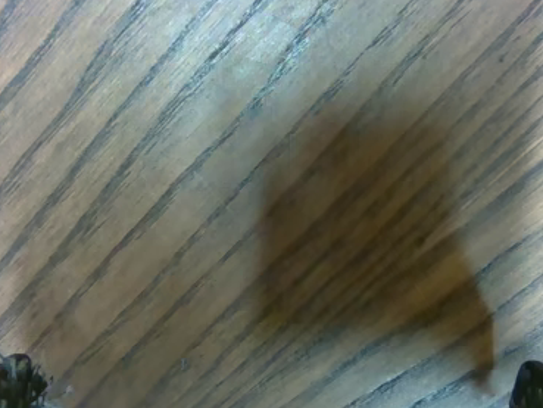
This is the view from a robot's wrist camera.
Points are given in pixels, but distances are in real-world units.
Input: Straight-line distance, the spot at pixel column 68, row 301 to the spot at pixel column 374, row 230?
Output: 72 mm
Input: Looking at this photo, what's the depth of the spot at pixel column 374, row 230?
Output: 101 mm
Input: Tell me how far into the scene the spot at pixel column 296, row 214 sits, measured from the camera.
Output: 102 mm
